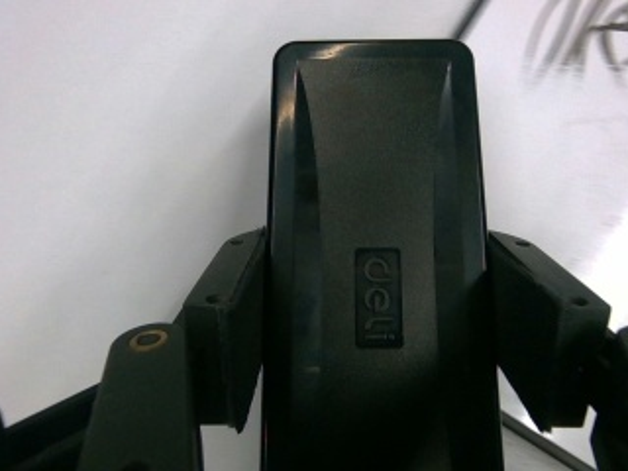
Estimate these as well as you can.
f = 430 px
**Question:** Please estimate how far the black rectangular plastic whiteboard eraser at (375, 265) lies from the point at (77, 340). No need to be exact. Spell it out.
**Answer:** ten centimetres

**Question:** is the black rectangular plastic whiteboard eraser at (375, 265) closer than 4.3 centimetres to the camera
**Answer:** no

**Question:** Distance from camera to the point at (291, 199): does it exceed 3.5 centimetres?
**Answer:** yes

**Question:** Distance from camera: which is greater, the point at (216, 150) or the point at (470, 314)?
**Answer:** the point at (216, 150)

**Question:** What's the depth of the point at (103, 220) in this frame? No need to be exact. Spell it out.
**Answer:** fourteen centimetres

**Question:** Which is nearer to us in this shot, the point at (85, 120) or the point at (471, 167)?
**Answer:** the point at (471, 167)

